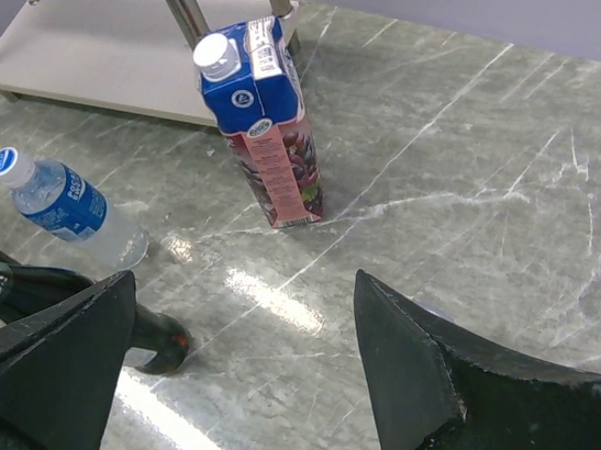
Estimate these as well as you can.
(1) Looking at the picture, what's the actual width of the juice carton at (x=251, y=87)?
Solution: Approximately 0.066 m.
